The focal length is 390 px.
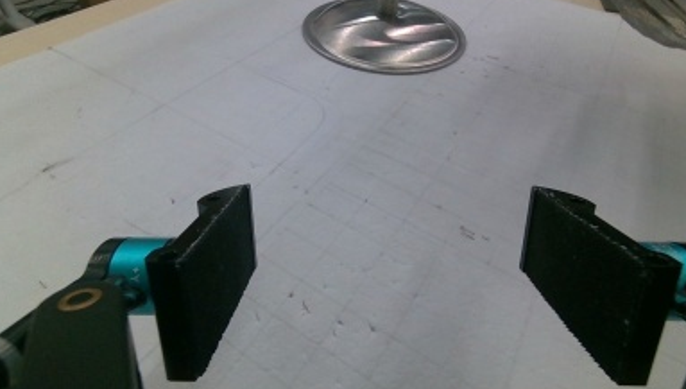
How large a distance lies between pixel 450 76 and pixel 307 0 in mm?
184

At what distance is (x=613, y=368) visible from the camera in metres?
0.071

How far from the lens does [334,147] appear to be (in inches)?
9.65

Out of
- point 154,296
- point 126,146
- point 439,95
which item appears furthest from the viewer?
point 439,95

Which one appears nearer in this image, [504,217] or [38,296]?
[38,296]

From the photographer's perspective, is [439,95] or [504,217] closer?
[504,217]

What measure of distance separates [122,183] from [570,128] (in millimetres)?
293

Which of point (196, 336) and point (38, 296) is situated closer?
point (196, 336)

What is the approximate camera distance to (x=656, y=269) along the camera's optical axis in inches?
2.52

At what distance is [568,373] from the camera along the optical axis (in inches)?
6.19

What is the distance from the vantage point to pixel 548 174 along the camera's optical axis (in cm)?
23.9

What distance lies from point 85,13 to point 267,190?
30.5 centimetres

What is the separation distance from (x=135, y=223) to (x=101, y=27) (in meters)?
0.247

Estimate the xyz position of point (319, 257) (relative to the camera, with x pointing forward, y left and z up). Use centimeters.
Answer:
(19.0, 1.1, -3.0)

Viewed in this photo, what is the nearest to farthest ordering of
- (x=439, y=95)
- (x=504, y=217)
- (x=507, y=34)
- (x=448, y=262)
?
(x=448, y=262)
(x=504, y=217)
(x=439, y=95)
(x=507, y=34)

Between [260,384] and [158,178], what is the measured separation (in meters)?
0.129

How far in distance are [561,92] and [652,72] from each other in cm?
11.1

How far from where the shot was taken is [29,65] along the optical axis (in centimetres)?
28.9

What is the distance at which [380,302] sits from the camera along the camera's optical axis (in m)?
0.175

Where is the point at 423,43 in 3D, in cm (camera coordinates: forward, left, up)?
(33.4, -7.0, 13.1)

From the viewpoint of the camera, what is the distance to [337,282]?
18.1 centimetres

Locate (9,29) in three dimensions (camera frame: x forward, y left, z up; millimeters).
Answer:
(1436, 1220, 604)

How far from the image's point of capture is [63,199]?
0.204m
